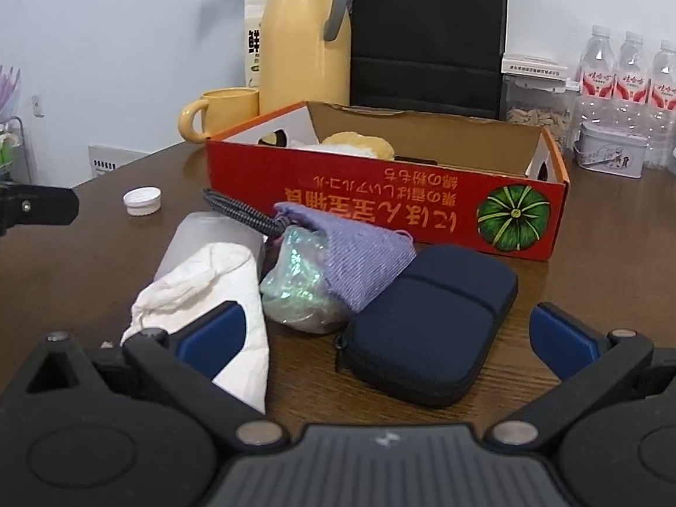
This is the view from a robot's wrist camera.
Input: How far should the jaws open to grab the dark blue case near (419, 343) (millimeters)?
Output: 67 mm or so.
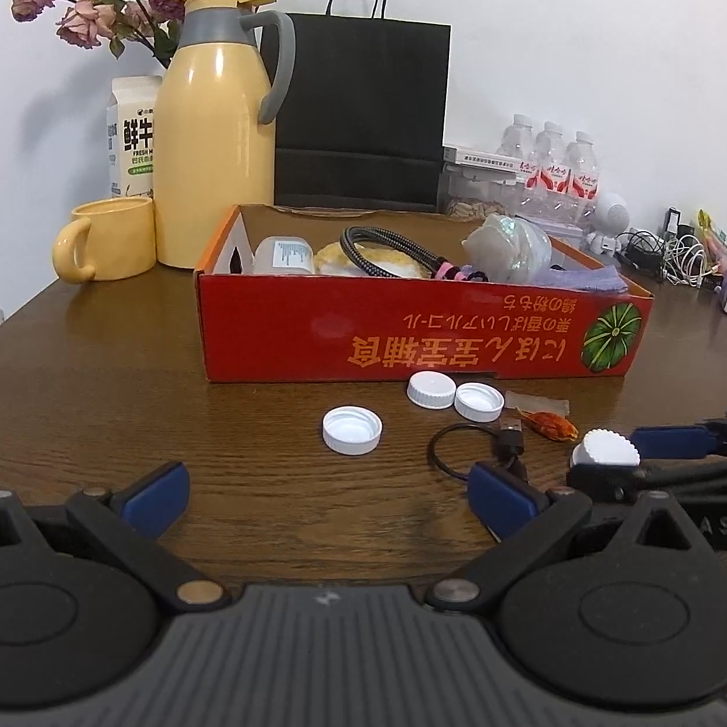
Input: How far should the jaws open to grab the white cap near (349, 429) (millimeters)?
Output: 30 mm or so.
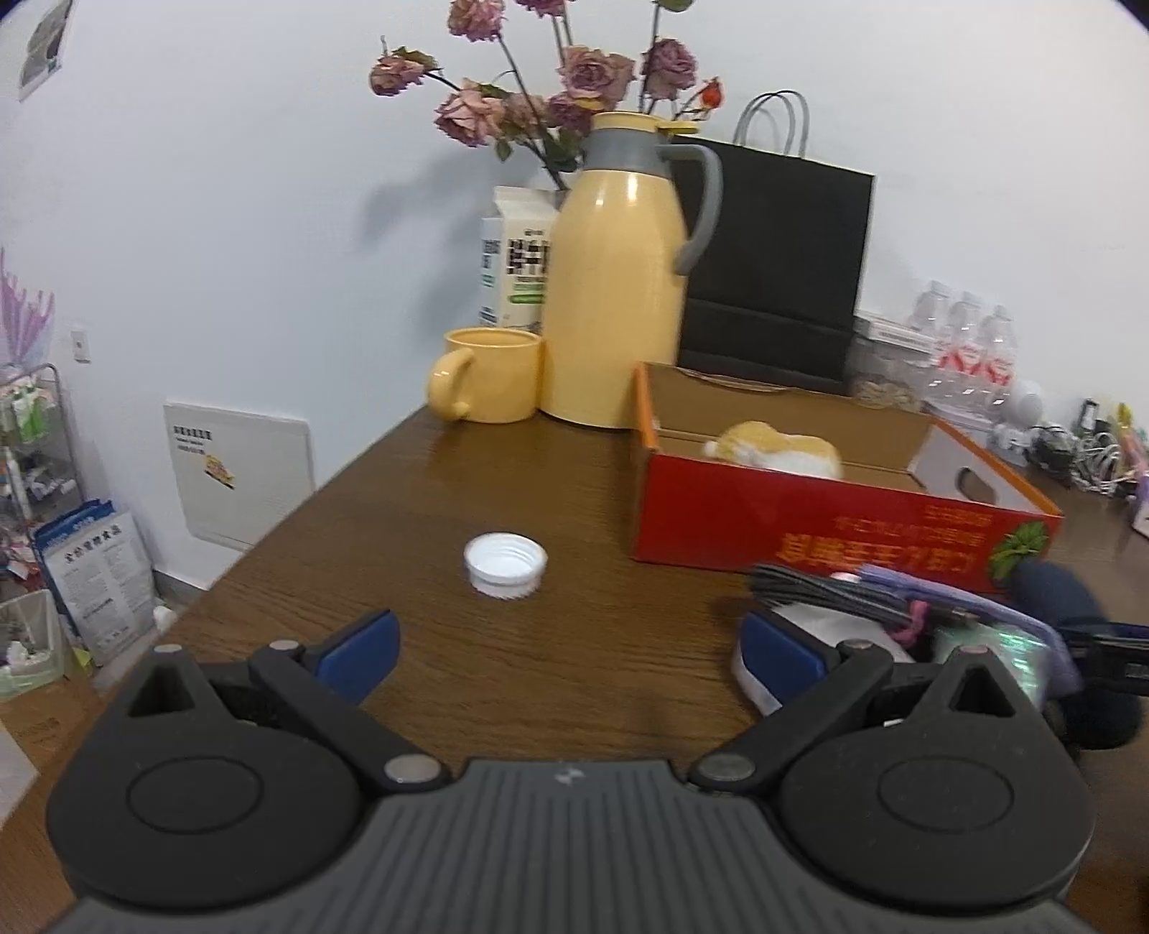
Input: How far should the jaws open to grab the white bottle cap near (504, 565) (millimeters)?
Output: 41 mm or so.
